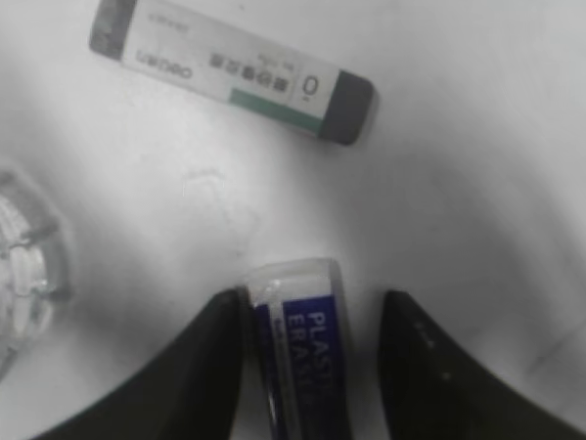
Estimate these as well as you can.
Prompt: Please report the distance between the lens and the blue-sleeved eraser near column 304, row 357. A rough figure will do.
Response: 11 centimeters

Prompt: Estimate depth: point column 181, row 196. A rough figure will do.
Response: 12 centimeters

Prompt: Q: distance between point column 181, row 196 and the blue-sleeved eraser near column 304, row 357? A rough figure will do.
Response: 5 centimeters

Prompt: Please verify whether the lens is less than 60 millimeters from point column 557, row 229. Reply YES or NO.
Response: NO

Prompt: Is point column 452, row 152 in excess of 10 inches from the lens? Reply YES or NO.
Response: NO

